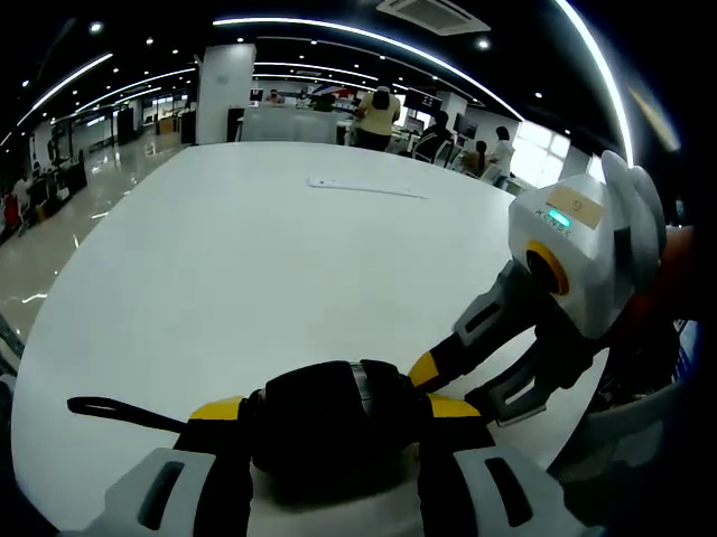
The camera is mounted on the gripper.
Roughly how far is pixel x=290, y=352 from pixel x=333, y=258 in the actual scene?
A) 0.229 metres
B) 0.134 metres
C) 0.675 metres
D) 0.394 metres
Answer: B
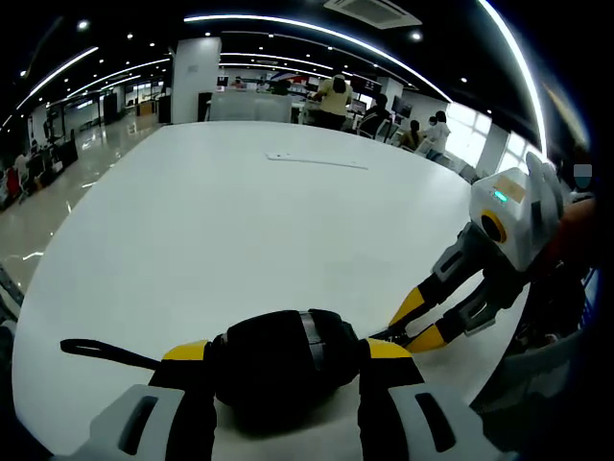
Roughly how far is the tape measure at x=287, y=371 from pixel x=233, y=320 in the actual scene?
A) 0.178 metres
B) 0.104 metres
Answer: B
